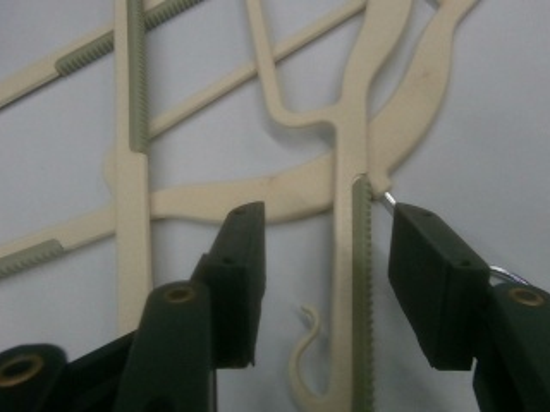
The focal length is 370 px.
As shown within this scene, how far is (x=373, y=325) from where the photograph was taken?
0.372 ft

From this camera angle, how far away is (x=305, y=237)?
0.412 ft

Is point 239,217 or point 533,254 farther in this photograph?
point 533,254

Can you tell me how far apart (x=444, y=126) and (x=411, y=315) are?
0.264ft

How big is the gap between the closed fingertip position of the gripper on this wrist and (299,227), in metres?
0.02

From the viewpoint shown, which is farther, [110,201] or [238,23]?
[238,23]

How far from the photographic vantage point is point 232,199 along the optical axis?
13.1 centimetres

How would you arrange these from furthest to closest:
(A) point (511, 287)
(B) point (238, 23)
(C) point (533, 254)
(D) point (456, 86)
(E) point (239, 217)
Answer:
(B) point (238, 23), (D) point (456, 86), (C) point (533, 254), (E) point (239, 217), (A) point (511, 287)

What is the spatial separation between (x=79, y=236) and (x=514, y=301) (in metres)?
0.13

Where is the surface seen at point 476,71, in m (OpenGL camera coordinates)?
(0.078, 0.052, -0.140)

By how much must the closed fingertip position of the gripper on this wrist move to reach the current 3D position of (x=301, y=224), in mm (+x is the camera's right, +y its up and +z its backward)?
(-6, 0, -16)

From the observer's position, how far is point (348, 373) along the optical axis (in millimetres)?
100

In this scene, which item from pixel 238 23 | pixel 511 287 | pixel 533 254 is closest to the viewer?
pixel 511 287

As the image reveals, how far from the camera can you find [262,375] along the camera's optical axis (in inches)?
4.44

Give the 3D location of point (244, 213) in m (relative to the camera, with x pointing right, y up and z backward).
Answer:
(-0.007, -0.002, -0.094)

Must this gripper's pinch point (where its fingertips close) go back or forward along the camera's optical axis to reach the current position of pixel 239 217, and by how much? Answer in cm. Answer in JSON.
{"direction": "back", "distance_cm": 2.0}

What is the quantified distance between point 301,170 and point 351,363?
0.07m

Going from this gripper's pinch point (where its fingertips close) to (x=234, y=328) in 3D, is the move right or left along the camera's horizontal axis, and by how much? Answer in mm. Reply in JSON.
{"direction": "left", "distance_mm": 23}

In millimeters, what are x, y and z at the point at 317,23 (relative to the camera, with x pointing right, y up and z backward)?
(18, 77, -156)

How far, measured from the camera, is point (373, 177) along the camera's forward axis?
12.7 centimetres

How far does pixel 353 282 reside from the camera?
10.9 cm

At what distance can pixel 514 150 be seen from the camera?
0.418ft

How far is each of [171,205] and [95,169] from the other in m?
0.04

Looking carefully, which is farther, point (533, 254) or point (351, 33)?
point (351, 33)

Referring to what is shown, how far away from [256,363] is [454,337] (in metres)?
0.06

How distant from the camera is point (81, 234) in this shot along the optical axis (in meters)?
0.13
